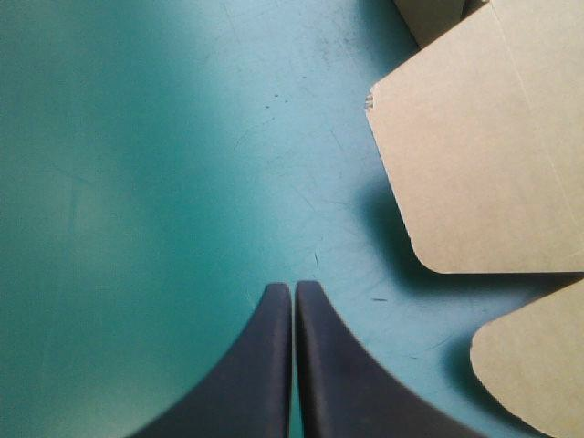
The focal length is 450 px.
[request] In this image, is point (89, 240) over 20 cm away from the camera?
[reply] yes
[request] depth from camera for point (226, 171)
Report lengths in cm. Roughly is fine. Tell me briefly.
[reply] 35 cm, roughly.
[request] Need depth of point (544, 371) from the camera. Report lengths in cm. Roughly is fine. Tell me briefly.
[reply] 25 cm or so.
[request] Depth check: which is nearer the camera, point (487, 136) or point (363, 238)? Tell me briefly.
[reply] Point (487, 136) is nearer the lens.
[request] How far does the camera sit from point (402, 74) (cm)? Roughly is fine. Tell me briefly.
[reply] Depth: 26 cm.
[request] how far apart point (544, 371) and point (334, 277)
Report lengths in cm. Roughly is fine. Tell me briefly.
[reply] That's roughly 13 cm.
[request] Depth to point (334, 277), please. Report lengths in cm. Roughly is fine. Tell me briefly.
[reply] Roughly 31 cm.
